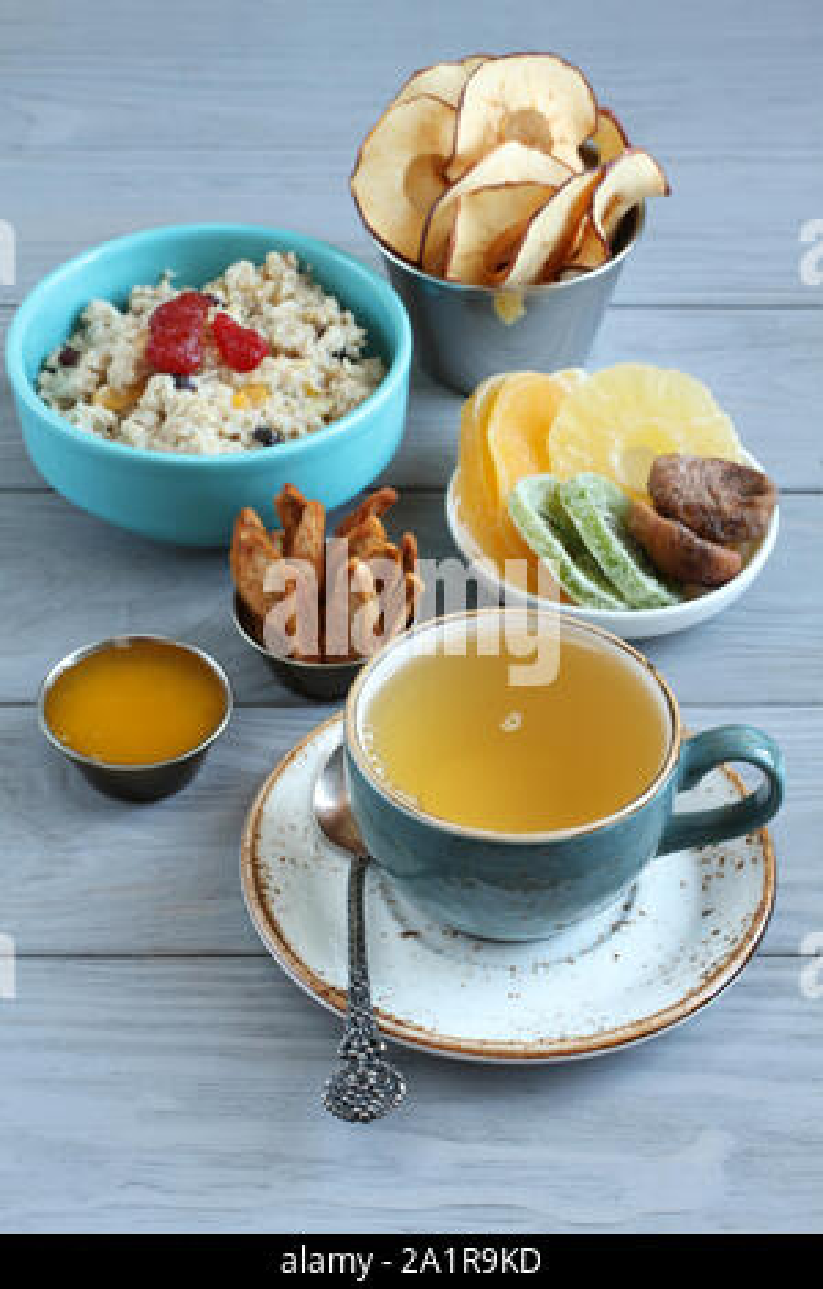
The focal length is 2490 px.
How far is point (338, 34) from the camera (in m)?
1.224
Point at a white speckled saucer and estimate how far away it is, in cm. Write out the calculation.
Position in the image: (506, 980)
Endpoints: (248, 903), (742, 964)
Apparent size = √((742 - 248)² + (964 - 903)²) = 498 px
True size ≈ 15.0 cm
Distance = focal length × true size / apparent size = 2490 × 15.0 / 498 = 75.0 cm
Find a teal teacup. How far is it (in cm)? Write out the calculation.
Position in the image: (550, 857)
Endpoints: (358, 818), (780, 796)
Apparent size = √((780 - 358)² + (818 - 796)²) = 423 px
True size ≈ 12.3 cm
Distance = focal length × true size / apparent size = 2490 × 12.3 / 423 = 72.4 cm
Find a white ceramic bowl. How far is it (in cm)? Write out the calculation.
Position in the image: (610, 615)
Endpoints: (473, 571), (744, 593)
Apparent size = √((744 - 473)² + (593 - 571)²) = 272 px
True size ≈ 9.5 cm
Distance = focal length × true size / apparent size = 2490 × 9.5 / 272 = 87.0 cm
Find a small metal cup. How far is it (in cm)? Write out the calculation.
Position in the image: (506, 316)
Endpoints: (415, 335), (610, 297)
Apparent size = √((610 - 415)² + (335 - 297)²) = 199 px
True size ≈ 7.7 cm
Distance = focal length × true size / apparent size = 2490 × 7.7 / 199 = 96.3 cm
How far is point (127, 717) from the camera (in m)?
0.830
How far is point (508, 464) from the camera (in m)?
0.889
